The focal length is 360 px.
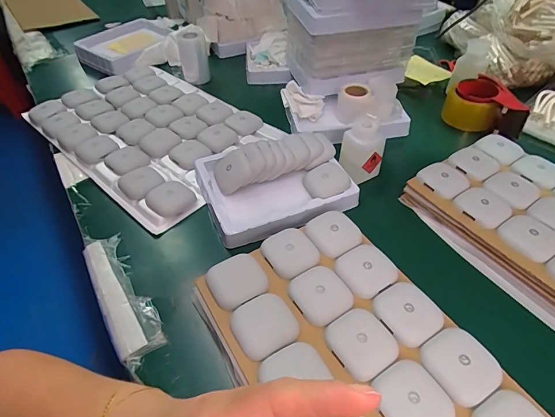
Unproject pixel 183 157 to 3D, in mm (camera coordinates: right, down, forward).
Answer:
(-168, -91, 647)

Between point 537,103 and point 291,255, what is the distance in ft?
2.037

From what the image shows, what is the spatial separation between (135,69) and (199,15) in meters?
0.267

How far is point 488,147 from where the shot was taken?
1.997 feet

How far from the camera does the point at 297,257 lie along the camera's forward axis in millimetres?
452

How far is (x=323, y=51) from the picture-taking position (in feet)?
2.278

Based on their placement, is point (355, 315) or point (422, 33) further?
point (422, 33)

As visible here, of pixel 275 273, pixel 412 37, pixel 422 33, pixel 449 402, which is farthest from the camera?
pixel 422 33

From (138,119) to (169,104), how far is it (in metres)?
0.080

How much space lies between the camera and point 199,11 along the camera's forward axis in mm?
978

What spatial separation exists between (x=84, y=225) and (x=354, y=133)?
44.3 cm

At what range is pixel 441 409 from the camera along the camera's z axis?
1.080 ft

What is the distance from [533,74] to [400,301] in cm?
69.8

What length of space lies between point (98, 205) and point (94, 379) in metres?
0.375

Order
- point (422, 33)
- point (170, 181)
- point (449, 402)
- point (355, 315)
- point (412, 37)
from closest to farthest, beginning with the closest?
point (449, 402) < point (355, 315) < point (170, 181) < point (412, 37) < point (422, 33)

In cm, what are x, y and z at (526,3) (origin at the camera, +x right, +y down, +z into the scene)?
(53.4, -43.8, 77.7)

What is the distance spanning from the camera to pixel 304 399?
0.463 feet

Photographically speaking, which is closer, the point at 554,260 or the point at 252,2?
the point at 554,260

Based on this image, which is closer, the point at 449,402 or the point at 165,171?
the point at 449,402

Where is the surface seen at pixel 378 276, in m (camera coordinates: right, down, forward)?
(0.120, 0.081, 0.431)

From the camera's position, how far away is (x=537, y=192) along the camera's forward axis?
1.736ft

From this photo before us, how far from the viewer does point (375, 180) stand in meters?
0.615

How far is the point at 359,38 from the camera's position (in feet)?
2.269
